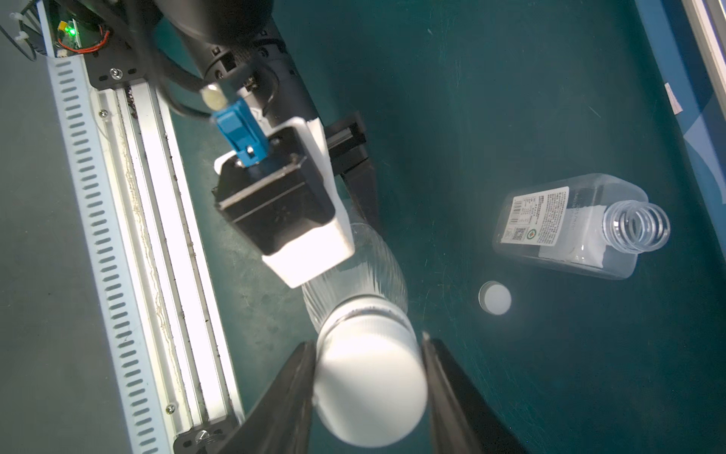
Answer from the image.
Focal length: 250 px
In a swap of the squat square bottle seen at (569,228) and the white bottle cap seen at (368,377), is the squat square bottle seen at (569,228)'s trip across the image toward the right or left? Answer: left
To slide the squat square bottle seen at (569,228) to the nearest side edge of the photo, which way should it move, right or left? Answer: right
